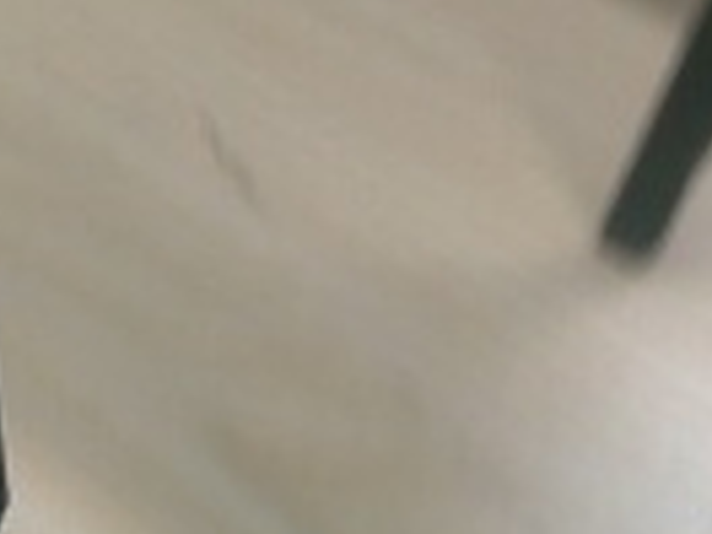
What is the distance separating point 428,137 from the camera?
1.065 ft

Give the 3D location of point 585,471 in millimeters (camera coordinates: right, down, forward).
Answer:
(55, 49, 279)

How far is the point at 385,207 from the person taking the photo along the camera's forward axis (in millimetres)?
313

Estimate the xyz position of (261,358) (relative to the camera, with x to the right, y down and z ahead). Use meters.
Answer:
(-0.022, 0.022, 0.291)

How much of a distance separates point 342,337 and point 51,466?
7.4 cm

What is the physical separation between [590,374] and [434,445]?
0.044 metres

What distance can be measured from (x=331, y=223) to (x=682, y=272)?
0.094m

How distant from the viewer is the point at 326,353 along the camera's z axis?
11.49 inches

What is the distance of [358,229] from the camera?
1.013 ft

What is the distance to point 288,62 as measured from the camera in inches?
13.16

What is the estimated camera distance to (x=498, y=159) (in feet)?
1.055

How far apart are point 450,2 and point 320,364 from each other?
0.405ft

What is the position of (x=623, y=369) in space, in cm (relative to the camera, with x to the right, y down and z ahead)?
(6.8, 2.6, 29.2)

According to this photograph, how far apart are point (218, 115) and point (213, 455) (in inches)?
3.81

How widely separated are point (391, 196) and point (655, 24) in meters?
0.104

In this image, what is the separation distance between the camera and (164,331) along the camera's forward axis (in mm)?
292

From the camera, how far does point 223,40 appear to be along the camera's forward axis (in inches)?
13.25

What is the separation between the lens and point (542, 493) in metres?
0.277
